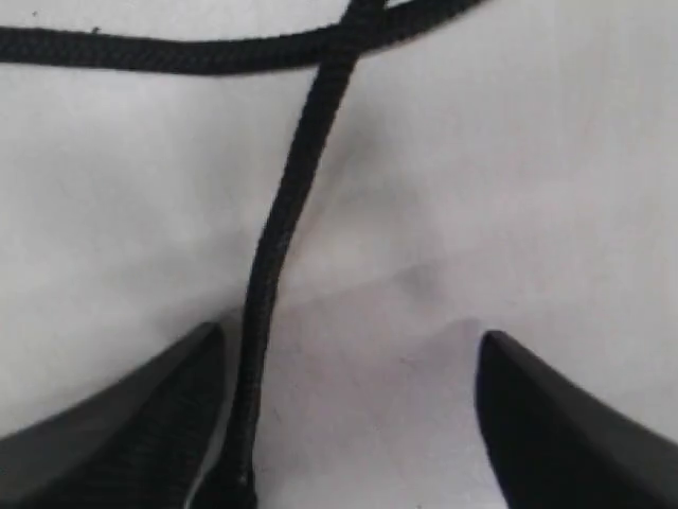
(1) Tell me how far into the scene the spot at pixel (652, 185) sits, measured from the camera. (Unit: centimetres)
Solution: 12.5 cm.
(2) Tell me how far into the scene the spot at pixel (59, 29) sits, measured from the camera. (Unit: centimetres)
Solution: 10.2 cm.
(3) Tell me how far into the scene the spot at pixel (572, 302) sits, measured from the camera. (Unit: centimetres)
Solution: 13.2 cm.
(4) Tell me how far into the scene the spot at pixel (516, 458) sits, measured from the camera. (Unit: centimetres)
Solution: 9.7 cm.
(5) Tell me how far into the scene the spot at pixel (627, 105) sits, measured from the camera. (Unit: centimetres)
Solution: 11.9 cm.
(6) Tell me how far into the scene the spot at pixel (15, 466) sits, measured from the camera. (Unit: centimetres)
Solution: 6.0 cm.
